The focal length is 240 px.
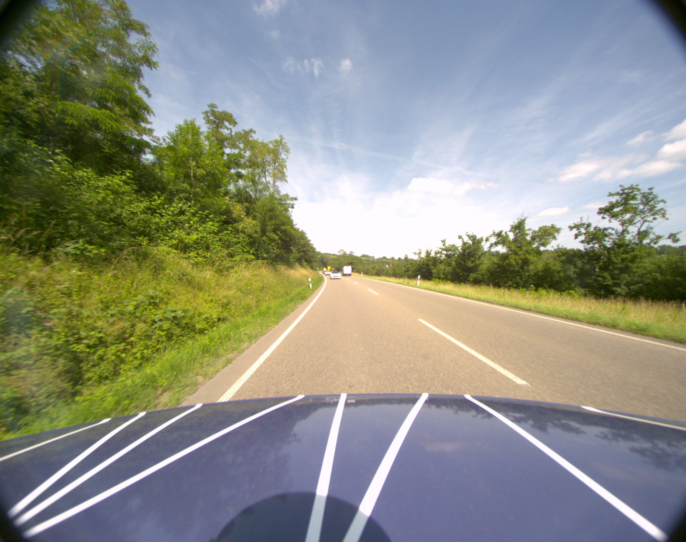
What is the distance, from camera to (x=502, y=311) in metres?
9.29

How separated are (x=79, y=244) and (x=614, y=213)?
3084cm

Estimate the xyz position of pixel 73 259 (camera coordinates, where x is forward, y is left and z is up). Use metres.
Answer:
(4.94, 5.56, 0.29)

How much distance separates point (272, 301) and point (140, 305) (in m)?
7.65

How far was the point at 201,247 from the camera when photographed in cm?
1214

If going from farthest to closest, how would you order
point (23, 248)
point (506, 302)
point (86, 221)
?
point (506, 302)
point (86, 221)
point (23, 248)

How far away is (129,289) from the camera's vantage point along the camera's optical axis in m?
5.57

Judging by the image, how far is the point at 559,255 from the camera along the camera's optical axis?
23.2 metres

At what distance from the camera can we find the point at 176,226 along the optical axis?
36.3 feet

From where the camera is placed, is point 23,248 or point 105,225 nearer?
point 23,248

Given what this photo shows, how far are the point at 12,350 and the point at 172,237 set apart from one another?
648cm

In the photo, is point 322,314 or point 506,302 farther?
point 506,302

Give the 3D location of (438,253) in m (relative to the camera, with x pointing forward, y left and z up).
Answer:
(45.52, -17.77, 3.90)

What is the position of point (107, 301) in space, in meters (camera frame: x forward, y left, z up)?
(5.11, 5.03, -0.59)

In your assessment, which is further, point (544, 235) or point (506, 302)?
point (544, 235)

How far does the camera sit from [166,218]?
10567mm

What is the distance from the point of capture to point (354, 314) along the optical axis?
9.11m

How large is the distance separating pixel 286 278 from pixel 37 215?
16.9 m

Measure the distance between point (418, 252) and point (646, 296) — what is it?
4104cm

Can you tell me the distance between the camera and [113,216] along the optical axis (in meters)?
7.89

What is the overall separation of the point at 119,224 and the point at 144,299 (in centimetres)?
419

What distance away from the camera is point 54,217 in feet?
17.7

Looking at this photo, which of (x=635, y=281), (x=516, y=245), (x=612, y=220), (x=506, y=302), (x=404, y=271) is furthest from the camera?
(x=404, y=271)
